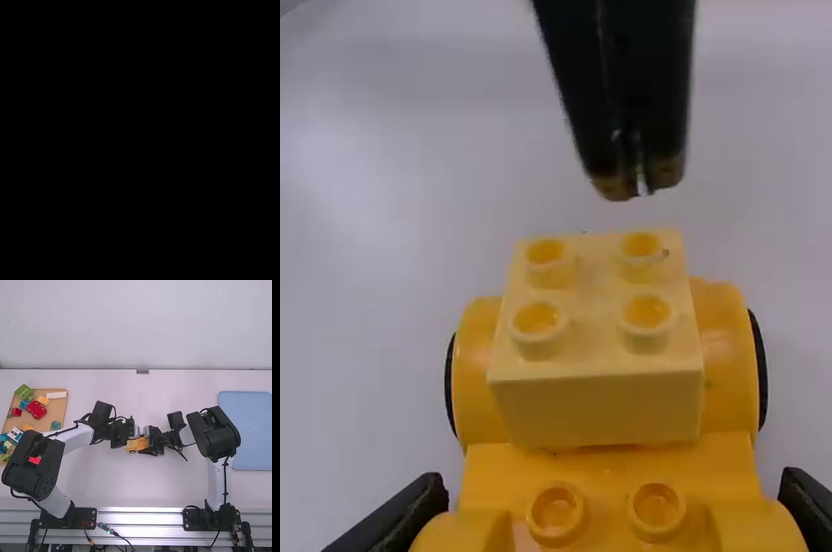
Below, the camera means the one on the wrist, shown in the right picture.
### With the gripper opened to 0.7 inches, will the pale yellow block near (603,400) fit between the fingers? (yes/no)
no

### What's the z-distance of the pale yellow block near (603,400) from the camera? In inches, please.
3 inches

